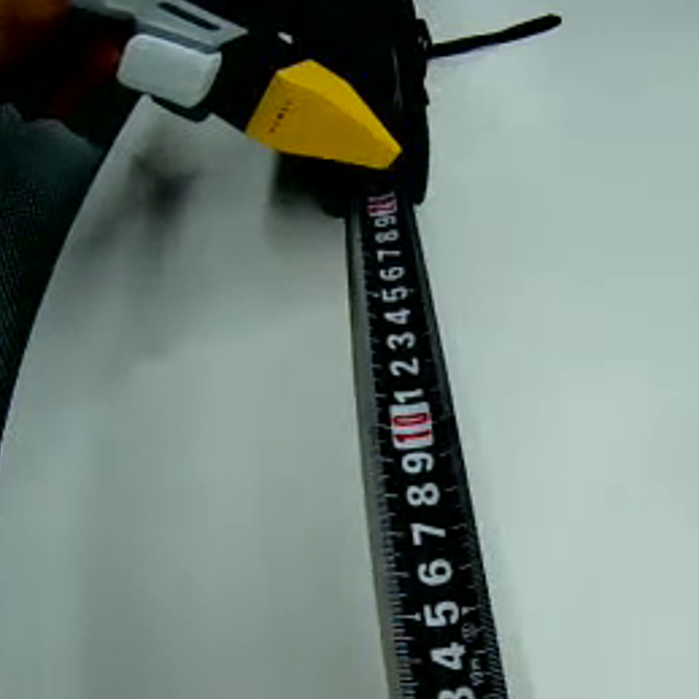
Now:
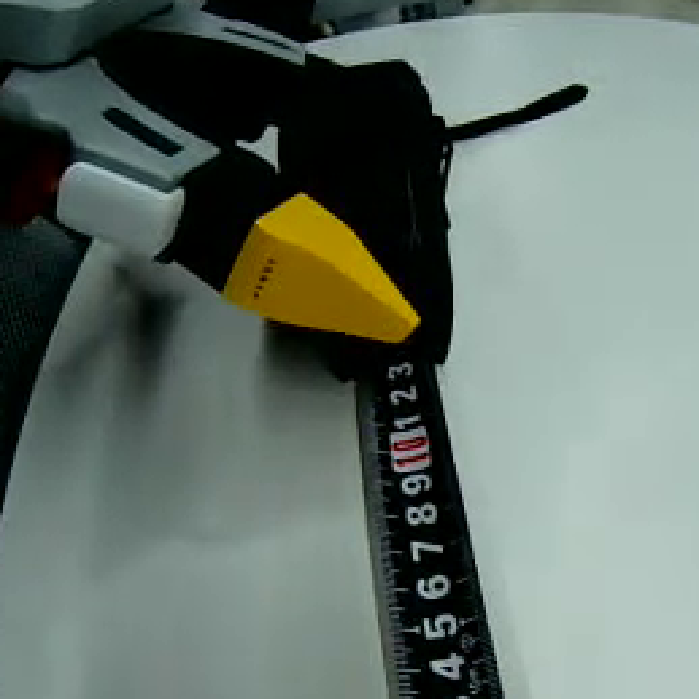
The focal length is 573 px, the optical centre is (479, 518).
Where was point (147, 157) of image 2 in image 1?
[194, 31]
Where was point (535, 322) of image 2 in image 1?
[502, 187]
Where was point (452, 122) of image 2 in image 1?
[436, 40]
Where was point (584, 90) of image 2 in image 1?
[557, 19]
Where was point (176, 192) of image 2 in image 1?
[216, 55]
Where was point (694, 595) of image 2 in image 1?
[639, 386]
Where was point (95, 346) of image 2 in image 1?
[115, 224]
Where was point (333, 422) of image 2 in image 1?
[325, 262]
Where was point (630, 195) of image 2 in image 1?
[592, 99]
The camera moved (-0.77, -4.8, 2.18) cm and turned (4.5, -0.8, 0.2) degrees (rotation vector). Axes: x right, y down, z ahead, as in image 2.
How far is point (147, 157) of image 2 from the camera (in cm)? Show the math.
Match in image 1: (194, 31)
Lens distortion: too large to triangulate
Estimated depth: about 10.0 cm
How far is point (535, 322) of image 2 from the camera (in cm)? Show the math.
Match in image 1: (502, 187)
Lens distortion: too large to triangulate
Estimated depth: about 18.7 cm
